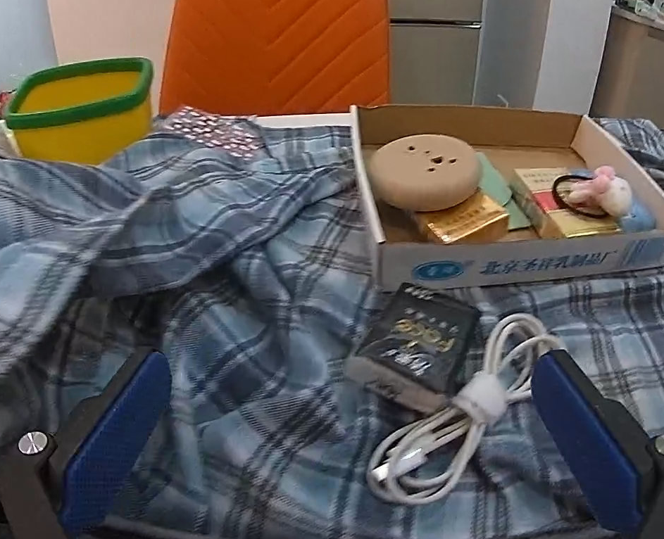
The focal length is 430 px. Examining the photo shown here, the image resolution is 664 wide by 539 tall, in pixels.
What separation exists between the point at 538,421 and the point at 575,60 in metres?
1.290

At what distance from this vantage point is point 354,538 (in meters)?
0.143

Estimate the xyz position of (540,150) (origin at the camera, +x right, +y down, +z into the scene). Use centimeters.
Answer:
(20.5, -11.4, 37.8)

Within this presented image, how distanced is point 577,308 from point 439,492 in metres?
0.152

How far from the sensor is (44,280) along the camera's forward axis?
0.108m

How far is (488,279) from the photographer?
25.2 cm

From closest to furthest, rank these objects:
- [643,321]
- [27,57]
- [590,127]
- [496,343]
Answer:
[496,343] < [643,321] < [590,127] < [27,57]

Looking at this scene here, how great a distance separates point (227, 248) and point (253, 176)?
11.8cm

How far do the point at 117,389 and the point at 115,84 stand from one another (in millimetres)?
366

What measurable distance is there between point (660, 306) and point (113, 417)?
12.22 inches

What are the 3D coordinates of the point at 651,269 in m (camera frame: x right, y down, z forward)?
(0.240, 0.006, 0.262)

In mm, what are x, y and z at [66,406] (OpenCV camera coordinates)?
(-112, 60, 152)

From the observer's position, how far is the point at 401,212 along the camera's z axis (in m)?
0.310

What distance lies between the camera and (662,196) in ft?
0.858

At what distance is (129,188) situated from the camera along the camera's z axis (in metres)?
0.265

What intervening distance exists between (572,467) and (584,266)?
0.208m

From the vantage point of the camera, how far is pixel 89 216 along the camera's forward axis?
19.6cm

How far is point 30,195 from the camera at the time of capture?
0.150m

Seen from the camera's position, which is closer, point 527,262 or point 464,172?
point 527,262

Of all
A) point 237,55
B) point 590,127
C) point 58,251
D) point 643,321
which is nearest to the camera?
point 58,251

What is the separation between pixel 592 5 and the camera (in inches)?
36.60

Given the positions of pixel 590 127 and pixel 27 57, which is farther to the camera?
pixel 27 57

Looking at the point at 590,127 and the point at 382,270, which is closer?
the point at 382,270
